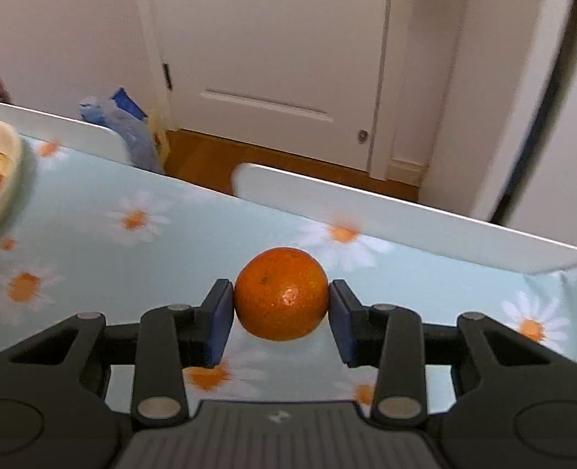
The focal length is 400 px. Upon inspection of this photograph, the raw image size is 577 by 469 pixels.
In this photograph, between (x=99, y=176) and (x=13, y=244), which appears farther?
(x=99, y=176)

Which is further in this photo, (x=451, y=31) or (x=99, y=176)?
(x=451, y=31)

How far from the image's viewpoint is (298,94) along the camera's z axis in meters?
1.260

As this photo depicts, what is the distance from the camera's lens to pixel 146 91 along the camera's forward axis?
1396 mm

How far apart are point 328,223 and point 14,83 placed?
100.8 centimetres

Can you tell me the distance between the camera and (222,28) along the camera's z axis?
1.158m

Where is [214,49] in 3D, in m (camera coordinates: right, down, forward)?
(-0.242, -0.602, 1.233)

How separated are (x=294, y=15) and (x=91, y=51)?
2.083ft

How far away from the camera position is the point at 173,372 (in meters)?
0.070

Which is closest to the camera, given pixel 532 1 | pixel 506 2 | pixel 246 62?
pixel 532 1

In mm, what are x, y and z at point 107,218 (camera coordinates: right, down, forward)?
(-140, -10, 297)

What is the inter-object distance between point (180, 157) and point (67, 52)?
611mm

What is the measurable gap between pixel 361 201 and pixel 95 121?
87.6cm

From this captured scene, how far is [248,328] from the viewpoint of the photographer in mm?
142

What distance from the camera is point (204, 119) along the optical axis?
1498 millimetres

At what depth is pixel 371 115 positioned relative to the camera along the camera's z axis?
1.224m

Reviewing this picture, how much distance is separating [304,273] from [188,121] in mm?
1522

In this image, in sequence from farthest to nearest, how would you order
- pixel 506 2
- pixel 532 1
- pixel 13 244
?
1. pixel 506 2
2. pixel 13 244
3. pixel 532 1

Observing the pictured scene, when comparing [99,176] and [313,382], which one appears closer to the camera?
[313,382]

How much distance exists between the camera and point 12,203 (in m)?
0.308

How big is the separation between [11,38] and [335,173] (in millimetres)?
1121

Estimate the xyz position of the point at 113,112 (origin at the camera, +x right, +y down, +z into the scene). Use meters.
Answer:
(-0.452, -0.308, 0.960)

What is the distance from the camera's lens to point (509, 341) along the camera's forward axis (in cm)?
7.9
